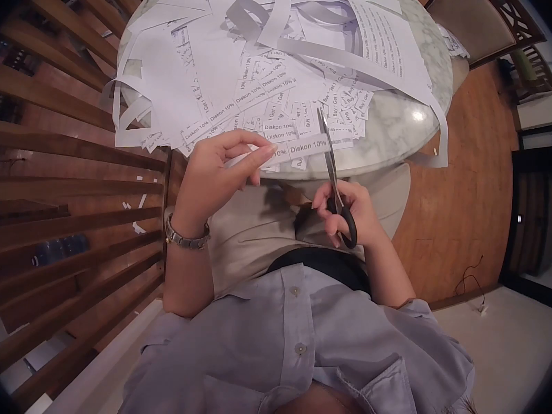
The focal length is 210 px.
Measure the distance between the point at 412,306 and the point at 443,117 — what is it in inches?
12.07

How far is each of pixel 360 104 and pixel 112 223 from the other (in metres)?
0.751

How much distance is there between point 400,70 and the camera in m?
0.225

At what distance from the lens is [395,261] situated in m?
0.248

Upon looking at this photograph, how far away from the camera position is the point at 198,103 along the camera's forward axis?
24.2cm

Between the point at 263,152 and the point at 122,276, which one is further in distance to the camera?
the point at 122,276

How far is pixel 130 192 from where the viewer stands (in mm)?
1054

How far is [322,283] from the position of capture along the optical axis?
27.9 centimetres

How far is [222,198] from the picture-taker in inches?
7.38

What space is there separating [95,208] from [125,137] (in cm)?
122.6

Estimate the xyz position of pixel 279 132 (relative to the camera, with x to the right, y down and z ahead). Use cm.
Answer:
(0.5, -9.0, 24.8)

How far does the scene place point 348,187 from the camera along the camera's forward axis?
0.223 m

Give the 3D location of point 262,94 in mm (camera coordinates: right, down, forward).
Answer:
(-17, -142, 241)

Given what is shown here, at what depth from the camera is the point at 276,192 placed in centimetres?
41.3

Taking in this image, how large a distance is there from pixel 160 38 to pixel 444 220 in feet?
4.921

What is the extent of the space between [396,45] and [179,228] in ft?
1.297

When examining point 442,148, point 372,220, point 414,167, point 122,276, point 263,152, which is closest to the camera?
point 263,152

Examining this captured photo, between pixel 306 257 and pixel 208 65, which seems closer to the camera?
pixel 208 65

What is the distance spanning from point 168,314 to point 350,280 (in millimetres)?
275

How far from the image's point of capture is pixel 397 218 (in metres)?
0.373

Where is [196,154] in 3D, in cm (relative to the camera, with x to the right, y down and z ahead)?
(-7.0, -4.6, 17.5)

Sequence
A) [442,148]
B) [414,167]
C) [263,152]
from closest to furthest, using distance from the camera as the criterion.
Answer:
[263,152] < [442,148] < [414,167]
